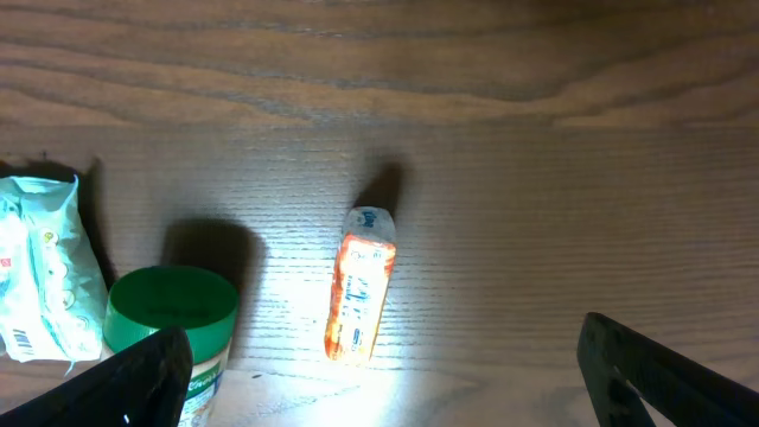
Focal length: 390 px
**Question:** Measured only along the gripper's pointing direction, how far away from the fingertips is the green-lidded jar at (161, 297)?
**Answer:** That'd be 9.7 cm.

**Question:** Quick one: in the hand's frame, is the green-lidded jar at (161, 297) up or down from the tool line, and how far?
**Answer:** Move the gripper 5.7 cm down.

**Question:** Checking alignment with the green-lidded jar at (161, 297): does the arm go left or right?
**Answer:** Left for the green-lidded jar at (161, 297).

